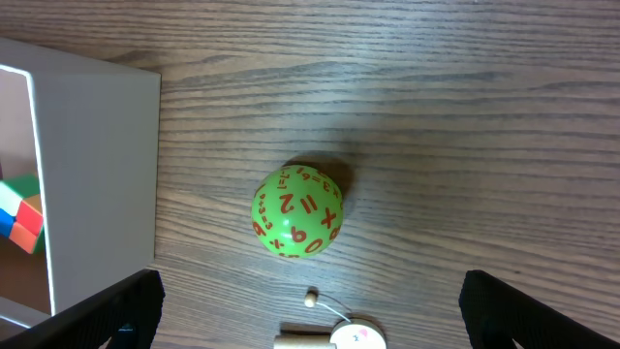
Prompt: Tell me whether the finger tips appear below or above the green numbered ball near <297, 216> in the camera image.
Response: below

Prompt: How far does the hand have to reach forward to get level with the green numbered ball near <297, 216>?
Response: about 9.4 centimetres

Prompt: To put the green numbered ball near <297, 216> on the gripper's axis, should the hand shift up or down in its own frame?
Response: down

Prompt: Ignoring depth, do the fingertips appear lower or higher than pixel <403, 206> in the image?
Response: lower

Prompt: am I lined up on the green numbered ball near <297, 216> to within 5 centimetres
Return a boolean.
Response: true

